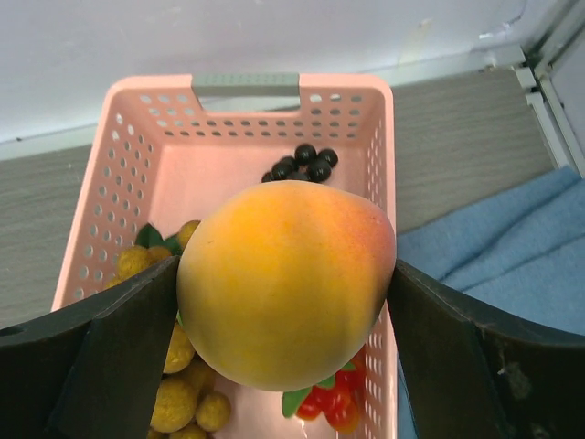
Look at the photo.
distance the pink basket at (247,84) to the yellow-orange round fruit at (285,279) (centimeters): 19
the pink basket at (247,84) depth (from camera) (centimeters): 26
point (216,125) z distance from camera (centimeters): 30
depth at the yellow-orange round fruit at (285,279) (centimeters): 11
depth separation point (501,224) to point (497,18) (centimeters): 4
